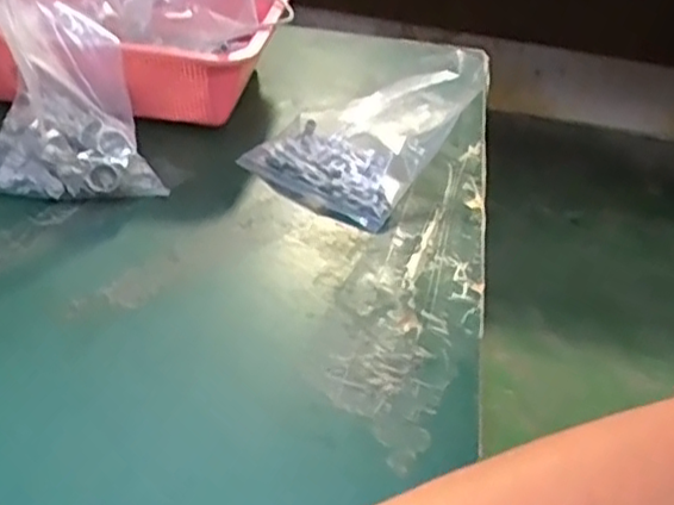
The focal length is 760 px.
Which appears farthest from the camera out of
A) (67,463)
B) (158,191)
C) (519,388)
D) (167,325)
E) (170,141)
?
(519,388)

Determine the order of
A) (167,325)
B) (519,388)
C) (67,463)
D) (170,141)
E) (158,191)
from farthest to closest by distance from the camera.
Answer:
1. (519,388)
2. (170,141)
3. (158,191)
4. (167,325)
5. (67,463)

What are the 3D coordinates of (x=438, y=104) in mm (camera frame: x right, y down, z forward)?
(88, -128, 652)

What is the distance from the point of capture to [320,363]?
449 millimetres

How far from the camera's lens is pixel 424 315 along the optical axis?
49.0 centimetres

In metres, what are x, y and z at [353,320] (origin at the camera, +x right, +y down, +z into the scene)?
(0.010, 0.043, 0.479)

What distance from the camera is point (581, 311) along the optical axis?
5.646 feet

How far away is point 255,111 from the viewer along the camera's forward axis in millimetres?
695

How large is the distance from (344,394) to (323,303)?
7.8 centimetres

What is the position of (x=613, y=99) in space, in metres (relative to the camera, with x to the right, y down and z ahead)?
(0.826, -0.457, 2.246)

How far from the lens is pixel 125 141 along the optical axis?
0.561 m

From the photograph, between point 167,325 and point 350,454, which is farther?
point 167,325

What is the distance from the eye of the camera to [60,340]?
1.466ft

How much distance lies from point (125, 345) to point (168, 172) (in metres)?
0.194

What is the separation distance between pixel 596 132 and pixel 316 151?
75.23 inches

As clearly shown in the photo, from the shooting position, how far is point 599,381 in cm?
146.3

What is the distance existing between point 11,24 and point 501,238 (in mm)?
1363

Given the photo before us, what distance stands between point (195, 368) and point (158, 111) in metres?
0.285

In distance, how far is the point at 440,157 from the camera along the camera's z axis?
657 millimetres

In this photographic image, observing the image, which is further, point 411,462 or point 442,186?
point 442,186

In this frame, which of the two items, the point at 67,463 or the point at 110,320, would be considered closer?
the point at 67,463

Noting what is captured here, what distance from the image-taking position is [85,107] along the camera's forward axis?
22.22 inches

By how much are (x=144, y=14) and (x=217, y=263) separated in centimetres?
31.2
